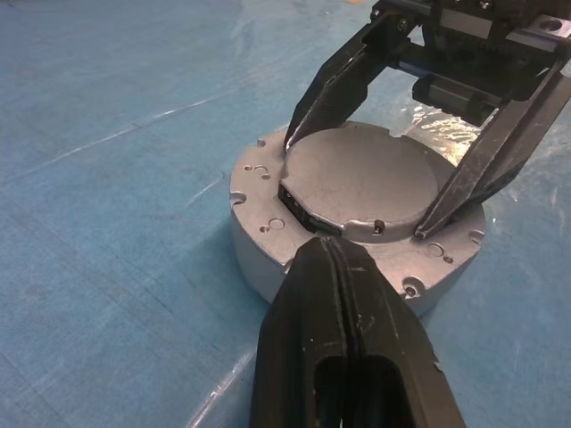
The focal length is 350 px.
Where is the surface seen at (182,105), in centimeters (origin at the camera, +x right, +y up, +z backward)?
(-6.9, 7.5, -23.3)

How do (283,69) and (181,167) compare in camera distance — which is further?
(283,69)

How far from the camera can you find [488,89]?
0.470 feet

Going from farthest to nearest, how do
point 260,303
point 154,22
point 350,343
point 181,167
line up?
point 154,22, point 181,167, point 260,303, point 350,343

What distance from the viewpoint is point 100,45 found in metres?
0.299

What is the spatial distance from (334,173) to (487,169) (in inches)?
1.94

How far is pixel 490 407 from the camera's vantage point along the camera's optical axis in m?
0.114

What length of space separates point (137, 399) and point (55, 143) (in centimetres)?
15.5

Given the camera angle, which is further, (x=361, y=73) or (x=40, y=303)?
(x=361, y=73)

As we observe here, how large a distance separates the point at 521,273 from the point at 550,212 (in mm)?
58

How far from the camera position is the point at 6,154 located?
0.184 m

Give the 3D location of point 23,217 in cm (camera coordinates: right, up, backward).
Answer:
(-11.8, 0.1, -15.4)

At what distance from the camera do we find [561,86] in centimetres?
11.8

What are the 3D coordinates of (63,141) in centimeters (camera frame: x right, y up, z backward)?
(-12.6, 4.4, -19.5)

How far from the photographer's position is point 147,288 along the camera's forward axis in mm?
134

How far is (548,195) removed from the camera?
200mm

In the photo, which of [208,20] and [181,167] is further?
[208,20]

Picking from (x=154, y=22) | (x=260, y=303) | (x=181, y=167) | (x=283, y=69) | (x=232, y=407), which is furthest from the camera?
(x=154, y=22)

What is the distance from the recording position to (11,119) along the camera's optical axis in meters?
0.209

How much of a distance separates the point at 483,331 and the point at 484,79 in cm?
10.2

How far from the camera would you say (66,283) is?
0.133 m

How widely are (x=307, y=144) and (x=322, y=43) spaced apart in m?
0.250

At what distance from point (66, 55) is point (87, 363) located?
27.1 centimetres
